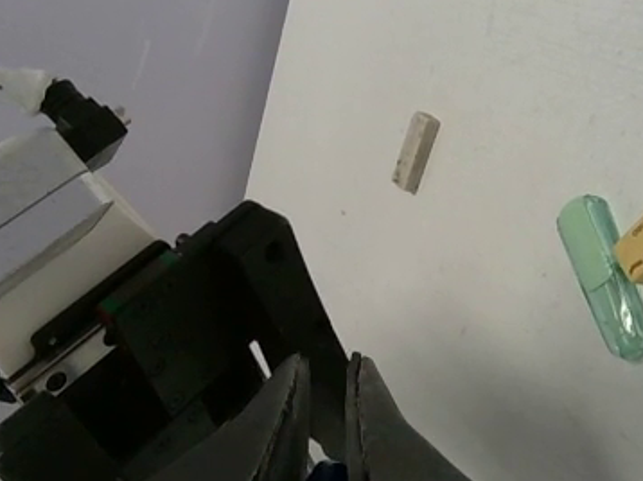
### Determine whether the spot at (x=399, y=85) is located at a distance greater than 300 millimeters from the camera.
yes

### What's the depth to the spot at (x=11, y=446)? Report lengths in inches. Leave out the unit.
7.0

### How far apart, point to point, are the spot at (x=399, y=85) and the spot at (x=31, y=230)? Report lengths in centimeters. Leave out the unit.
40.7

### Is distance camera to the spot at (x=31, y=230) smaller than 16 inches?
yes

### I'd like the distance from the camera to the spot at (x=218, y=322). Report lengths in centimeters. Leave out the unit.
22.8

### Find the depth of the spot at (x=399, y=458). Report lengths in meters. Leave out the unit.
0.088

